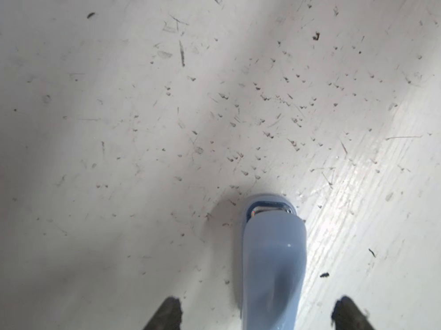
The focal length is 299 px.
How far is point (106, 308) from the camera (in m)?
0.15
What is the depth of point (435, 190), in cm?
16.2
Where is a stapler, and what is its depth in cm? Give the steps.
Location: (272, 272)
Edge pixels: (241, 271), (305, 272)
Size in the image = sqrt((305 - 241)**2 + (272 - 271)**2) = 64 px
Real size ~ 2.6 cm
Depth = focal length * real size / size in the image = 299 * 2.6 / 64 = 12.1 cm
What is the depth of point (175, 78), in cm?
14.8
